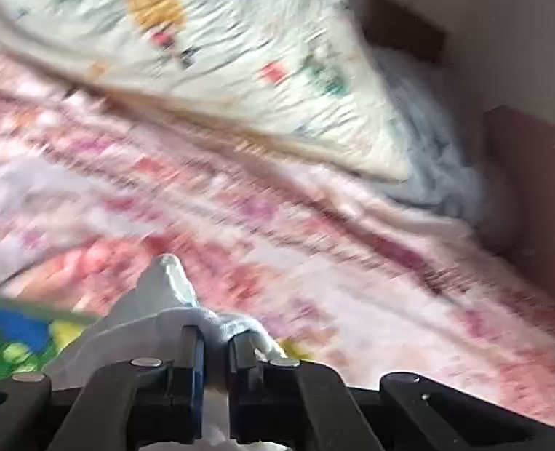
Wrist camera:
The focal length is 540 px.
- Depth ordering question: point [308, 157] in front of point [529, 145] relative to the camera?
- yep
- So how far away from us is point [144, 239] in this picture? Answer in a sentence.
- In camera coordinates, point [144, 239] has a depth of 66.4 cm.
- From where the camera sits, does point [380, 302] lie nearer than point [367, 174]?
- yep
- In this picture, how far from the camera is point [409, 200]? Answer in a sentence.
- The distance between the lens and point [409, 200] is 125.8 cm.
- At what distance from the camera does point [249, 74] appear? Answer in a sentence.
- Point [249, 74] sits 109.3 cm from the camera.
